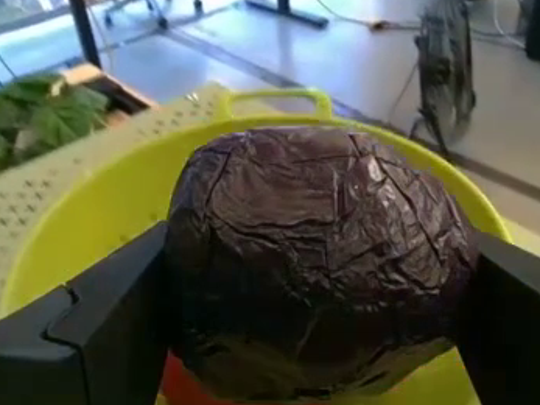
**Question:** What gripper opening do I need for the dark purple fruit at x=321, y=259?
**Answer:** 5.1 cm

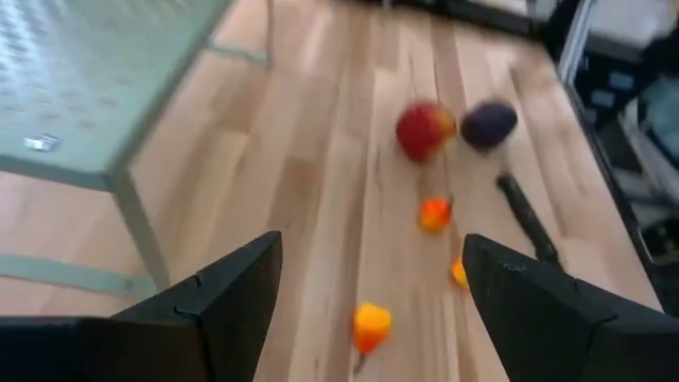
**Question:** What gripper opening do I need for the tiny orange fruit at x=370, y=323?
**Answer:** 2.8 cm

